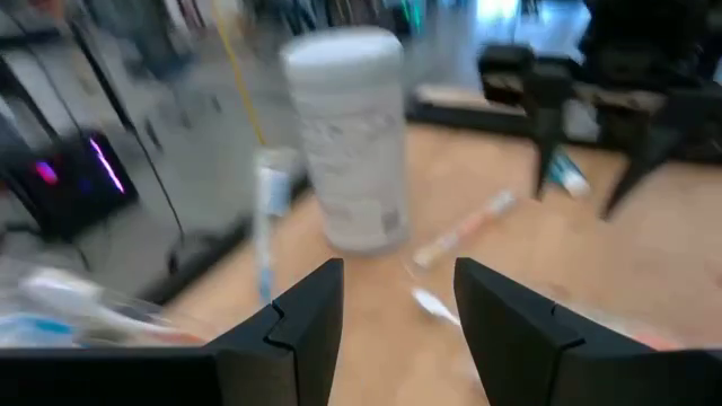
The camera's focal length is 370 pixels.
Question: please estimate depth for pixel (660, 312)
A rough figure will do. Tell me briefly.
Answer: 0.3 metres or so.

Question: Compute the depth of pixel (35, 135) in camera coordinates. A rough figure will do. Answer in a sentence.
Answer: It's roughly 2.1 metres from the lens.

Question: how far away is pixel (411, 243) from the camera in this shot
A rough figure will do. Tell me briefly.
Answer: Around 0.4 metres.

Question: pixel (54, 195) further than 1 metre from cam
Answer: Yep

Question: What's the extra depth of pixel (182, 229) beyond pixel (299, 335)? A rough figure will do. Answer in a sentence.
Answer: That's about 1.9 metres.

